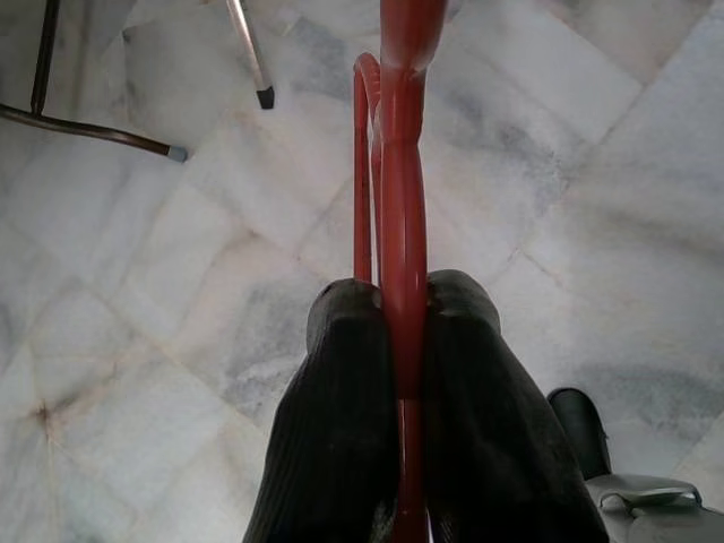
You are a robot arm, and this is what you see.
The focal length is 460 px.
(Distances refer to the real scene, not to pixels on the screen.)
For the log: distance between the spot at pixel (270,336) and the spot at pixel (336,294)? About 646 millimeters
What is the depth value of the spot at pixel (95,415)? About 763 millimeters
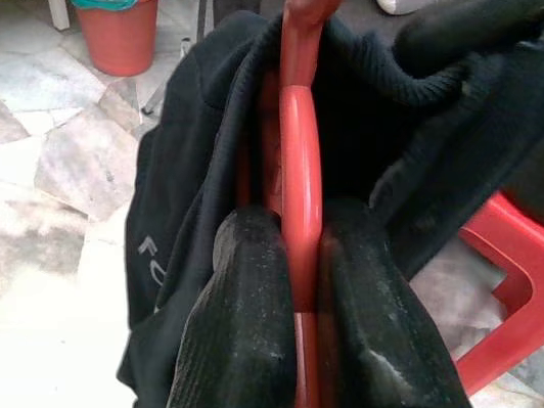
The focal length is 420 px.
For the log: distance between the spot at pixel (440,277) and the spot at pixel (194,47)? About 997 millimeters
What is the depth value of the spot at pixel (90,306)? About 797 millimeters
